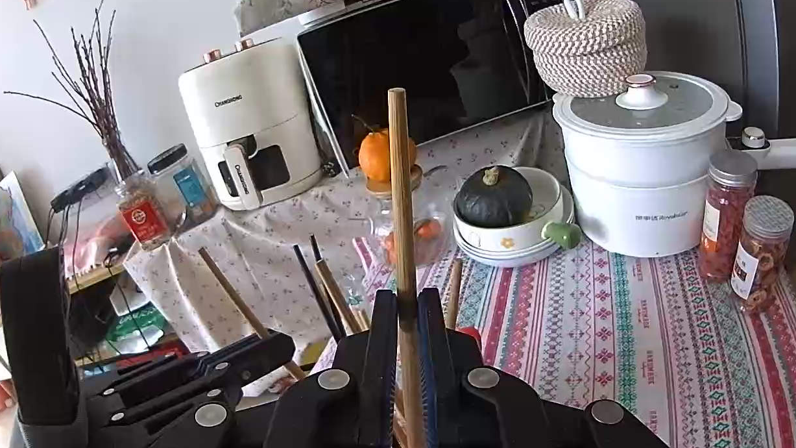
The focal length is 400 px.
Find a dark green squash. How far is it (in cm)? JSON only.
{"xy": [495, 197], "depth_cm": 49.9}
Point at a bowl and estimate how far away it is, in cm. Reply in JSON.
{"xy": [509, 239], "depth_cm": 47.7}
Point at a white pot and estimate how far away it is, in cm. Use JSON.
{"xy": [639, 150], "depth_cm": 36.0}
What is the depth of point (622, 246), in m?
0.443
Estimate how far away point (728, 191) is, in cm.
30.8
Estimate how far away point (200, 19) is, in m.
0.771
